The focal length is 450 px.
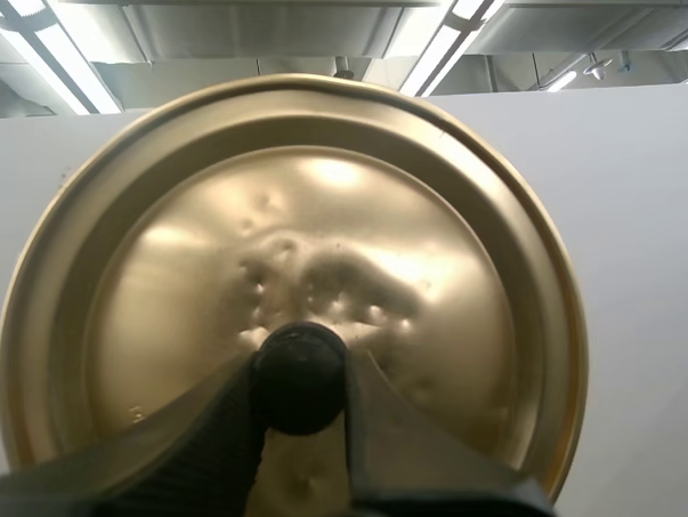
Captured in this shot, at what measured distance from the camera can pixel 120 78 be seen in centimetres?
258.2

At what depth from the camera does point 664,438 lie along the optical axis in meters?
0.472

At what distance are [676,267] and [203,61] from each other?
279.4 cm

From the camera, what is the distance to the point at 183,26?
220.5cm

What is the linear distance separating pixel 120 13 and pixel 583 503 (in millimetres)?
2466

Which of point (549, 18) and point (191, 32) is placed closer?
point (191, 32)

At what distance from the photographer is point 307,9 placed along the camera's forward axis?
218.4 centimetres

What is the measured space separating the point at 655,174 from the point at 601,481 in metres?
0.343

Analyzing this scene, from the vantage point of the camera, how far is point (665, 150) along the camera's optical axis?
1.642 feet

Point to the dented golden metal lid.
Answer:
[322,215]

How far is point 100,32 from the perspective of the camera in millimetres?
2157

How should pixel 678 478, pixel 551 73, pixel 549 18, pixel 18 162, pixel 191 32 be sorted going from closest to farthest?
pixel 18 162 < pixel 678 478 < pixel 191 32 < pixel 549 18 < pixel 551 73

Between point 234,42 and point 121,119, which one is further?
point 234,42

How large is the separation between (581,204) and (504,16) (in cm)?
242.8

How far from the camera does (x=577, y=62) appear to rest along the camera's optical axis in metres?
3.384

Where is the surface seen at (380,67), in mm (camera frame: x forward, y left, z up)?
(2827, -233, 1220)

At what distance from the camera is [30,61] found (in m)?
2.045

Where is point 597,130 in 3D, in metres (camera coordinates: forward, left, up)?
(0.488, -0.284, 0.143)
